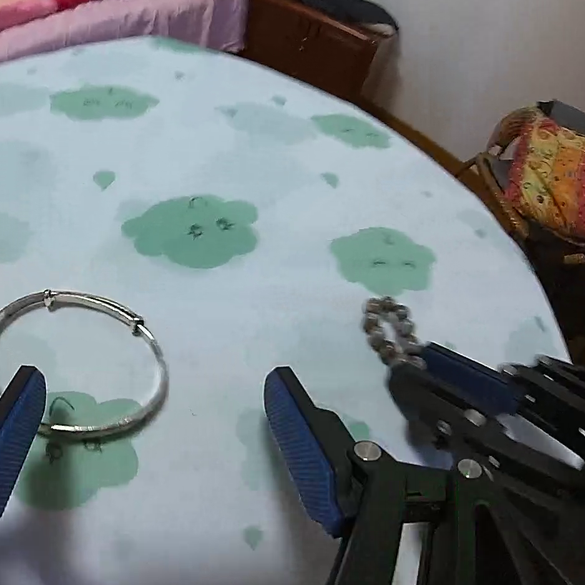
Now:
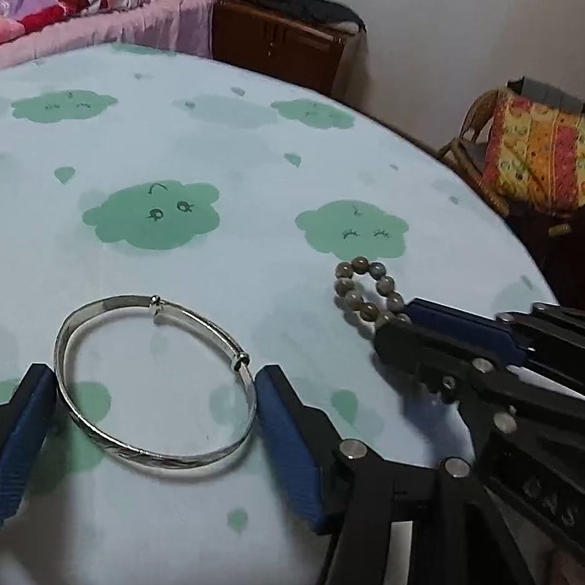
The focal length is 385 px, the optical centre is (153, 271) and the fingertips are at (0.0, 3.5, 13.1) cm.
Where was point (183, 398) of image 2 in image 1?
[211, 419]
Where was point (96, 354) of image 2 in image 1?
[132, 372]
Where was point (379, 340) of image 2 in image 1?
[393, 379]
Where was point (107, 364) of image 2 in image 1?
[141, 382]
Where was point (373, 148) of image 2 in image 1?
[406, 173]
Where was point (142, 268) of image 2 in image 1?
[181, 286]
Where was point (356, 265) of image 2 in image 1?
[382, 304]
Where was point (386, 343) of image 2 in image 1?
[398, 384]
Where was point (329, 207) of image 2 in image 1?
[362, 234]
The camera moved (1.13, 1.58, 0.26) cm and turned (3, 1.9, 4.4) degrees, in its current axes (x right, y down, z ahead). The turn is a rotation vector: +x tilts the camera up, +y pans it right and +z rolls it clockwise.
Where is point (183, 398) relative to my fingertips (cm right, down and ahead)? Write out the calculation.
Same point in image 1: (211, 419)
Lens distortion: too large to triangulate
Depth ≈ 12.7 cm
Right of the camera ≈ 1.0 cm
Down from the camera ≈ 4.4 cm
Offset = (right, down, depth) - fingertips = (1.0, 4.4, 12.7) - (0.0, 3.5, 13.1) = (1.0, 0.9, -0.4) cm
Between the fingers? yes
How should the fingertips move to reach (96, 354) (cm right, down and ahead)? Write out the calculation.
Same point in image 1: (132, 372)
Lens distortion: small
Without the rotation = (132, 372) rotated by (-3, -1.9, -4.4) degrees = (127, 396)
Disparity in y = 396 - 354 = 42 px
Pixels from centre = 396 - 271 = 125 px
Depth = (focal length · move down - pixels from centre · move ahead) / disparity = (385 · 1.58 - 125 · 0.26) / 42 = (608.3 - 32.5) / 42 = 575.8 / 42 = 13.7 cm
Right of the camera = (x - centre x) · depth / focal length = (96 - 153) · 13.7 / 385 = -2.0 cm
Down from the camera = (y - centre y) · depth / focal length = (354 - 271) · 13.7 / 385 = 3.0 cm
Offset = (right, down, depth) - fingertips = (-2.0, 3.0, 13.7) - (0.0, 3.5, 13.1) = (-2.0, -0.5, 0.6) cm
Between the fingers? maybe
